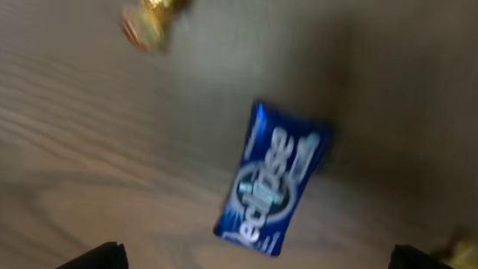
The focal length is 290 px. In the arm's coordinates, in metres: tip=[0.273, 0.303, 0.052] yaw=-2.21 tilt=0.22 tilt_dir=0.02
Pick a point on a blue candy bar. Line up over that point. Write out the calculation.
Blue candy bar: pixel (271, 178)
Where the gripper would land: (274, 196)
Offset right in the image ~ -0.002 m
Offset up in the image ~ 0.009 m
Image right, in the arm's axes = (cos(yaw), sin(yaw)) = (cos(-2.21), sin(-2.21)) = (-0.597, -0.803)
Image up, in the arm's axes = (-sin(yaw), cos(yaw)) = (0.803, -0.597)
Move = offset right * image right + offset up * image up = -0.002 * (-0.597, -0.803) + 0.009 * (0.803, -0.597) = (0.008, -0.004) m
Goal = tip + move = (0.273, 0.303) + (0.008, -0.004) = (0.281, 0.299) m
Length of the move = sqrt(0.008**2 + (-0.004)**2) = 0.009 m
Lined up already (within 0.02 m)? 0.009 < 0.02, so yes
